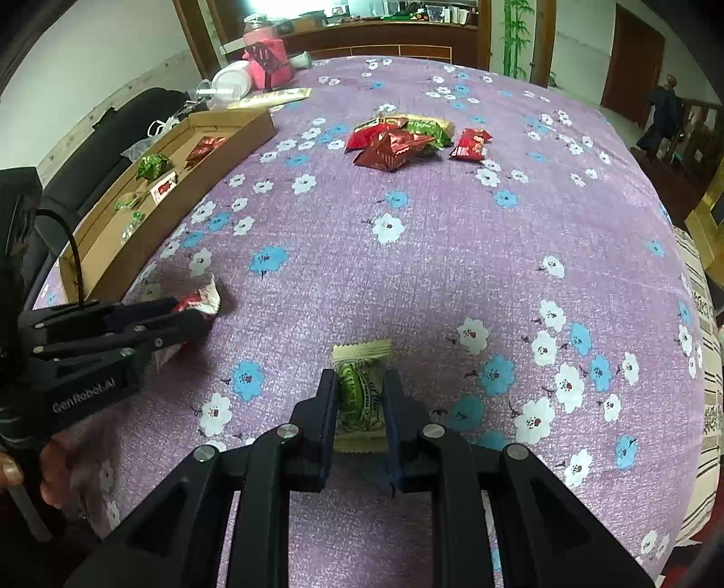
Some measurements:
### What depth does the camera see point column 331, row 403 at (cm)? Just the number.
9.0

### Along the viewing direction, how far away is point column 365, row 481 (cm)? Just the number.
11.2

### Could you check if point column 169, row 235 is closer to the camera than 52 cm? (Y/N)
Y

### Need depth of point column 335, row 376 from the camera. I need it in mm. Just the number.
107

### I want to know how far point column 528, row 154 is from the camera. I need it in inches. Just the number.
8.7

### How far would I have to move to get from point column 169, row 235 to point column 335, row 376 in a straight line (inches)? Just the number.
8.9

